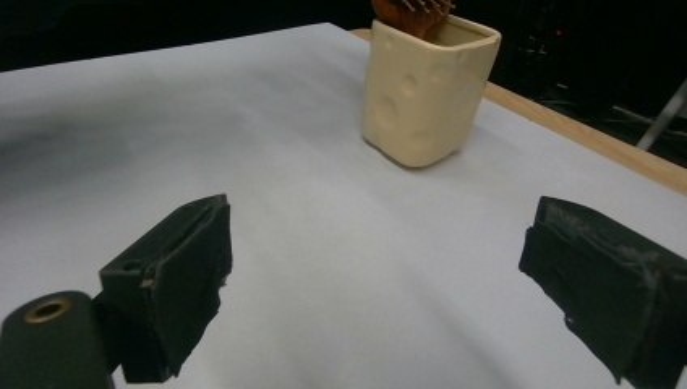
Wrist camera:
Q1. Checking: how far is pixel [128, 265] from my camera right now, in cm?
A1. 6.2cm

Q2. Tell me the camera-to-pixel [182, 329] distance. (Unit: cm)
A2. 6.9cm

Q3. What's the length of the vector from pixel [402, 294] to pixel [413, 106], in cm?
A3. 14.2cm

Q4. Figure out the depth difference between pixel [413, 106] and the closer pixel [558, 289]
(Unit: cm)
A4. 19.3cm

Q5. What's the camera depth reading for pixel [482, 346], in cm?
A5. 19.9cm

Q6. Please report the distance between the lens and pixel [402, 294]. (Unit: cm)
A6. 22.1cm

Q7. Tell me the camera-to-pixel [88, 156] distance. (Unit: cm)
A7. 30.4cm

